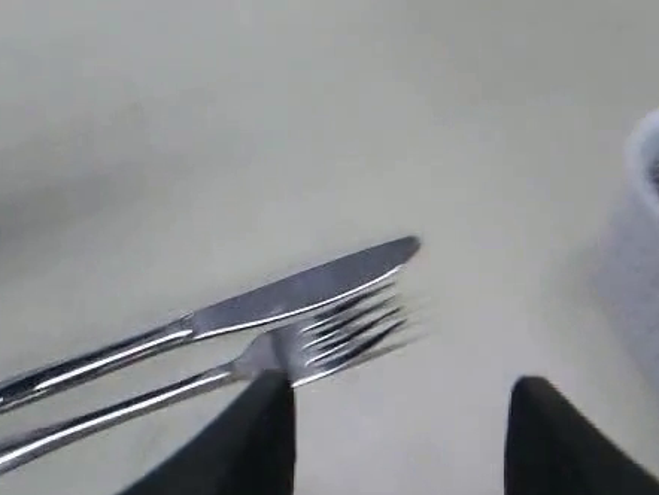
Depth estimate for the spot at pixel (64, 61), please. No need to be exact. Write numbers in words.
fourteen inches
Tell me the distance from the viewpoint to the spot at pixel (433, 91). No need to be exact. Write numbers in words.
thirteen inches
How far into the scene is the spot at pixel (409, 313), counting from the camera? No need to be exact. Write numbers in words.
twelve inches
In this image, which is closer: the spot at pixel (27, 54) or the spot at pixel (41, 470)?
the spot at pixel (41, 470)
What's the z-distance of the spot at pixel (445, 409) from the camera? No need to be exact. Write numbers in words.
eleven inches
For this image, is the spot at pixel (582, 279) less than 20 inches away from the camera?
yes
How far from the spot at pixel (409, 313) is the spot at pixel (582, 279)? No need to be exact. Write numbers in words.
three inches
